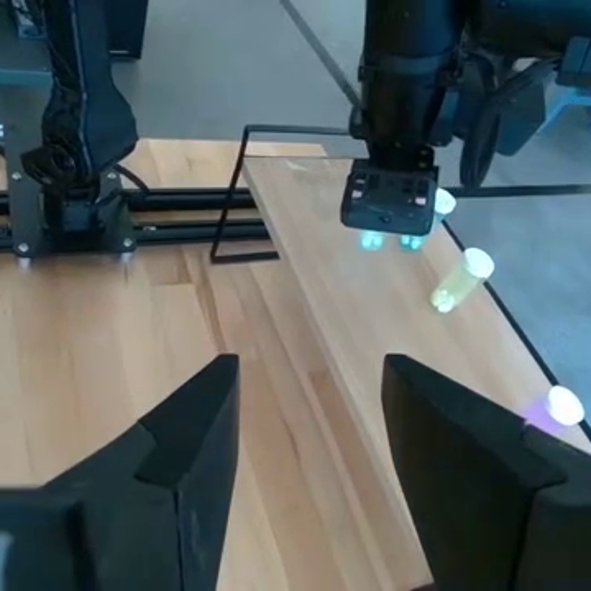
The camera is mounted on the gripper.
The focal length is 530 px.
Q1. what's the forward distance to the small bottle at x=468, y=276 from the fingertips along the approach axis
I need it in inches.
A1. 12.6

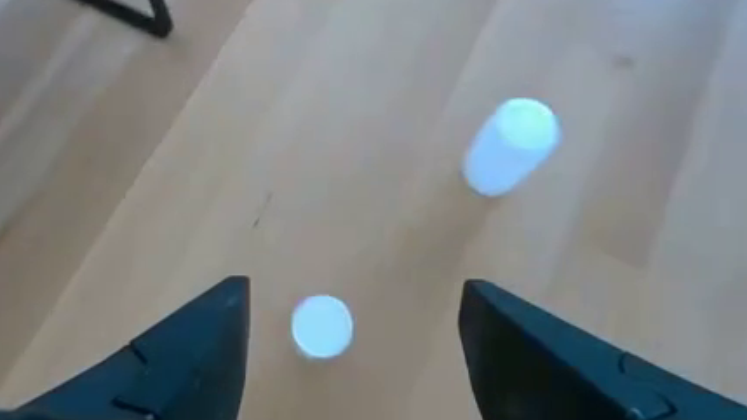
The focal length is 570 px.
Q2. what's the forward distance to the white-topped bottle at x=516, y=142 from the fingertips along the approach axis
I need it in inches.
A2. 6.8

